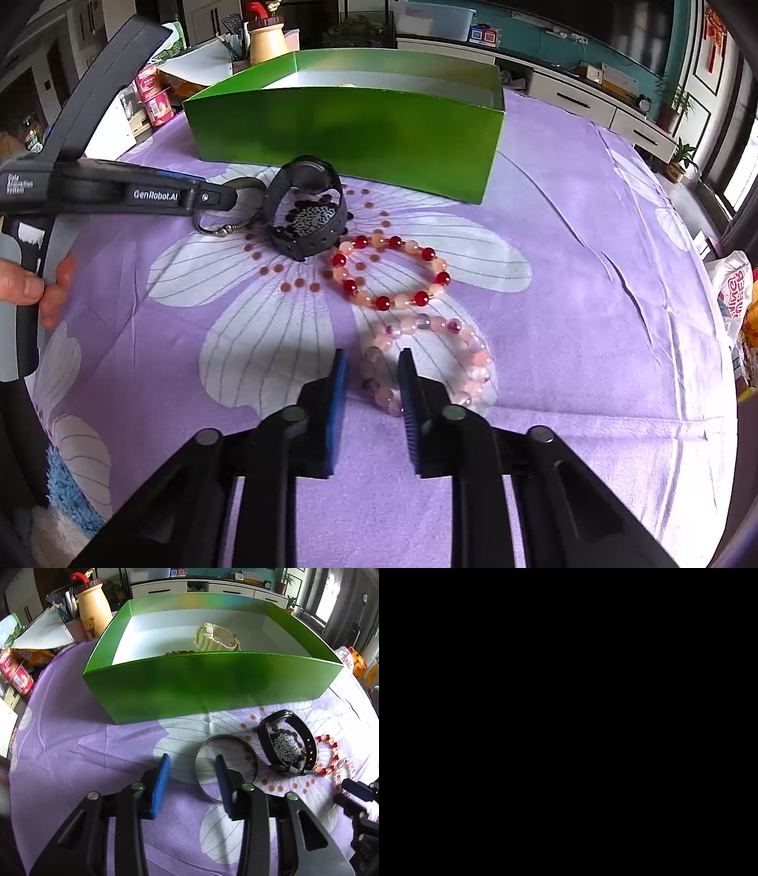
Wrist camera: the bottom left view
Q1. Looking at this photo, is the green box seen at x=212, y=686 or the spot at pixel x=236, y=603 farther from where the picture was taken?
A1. the spot at pixel x=236, y=603

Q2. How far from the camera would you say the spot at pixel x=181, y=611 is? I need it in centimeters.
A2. around 21.9 centimeters

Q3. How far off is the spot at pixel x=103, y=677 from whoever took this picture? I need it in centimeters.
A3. around 8.8 centimeters

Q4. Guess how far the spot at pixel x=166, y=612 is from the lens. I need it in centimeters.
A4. around 21.6 centimeters

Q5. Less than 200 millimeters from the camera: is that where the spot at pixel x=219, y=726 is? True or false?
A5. true

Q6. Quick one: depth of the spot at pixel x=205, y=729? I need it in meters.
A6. around 0.143 meters

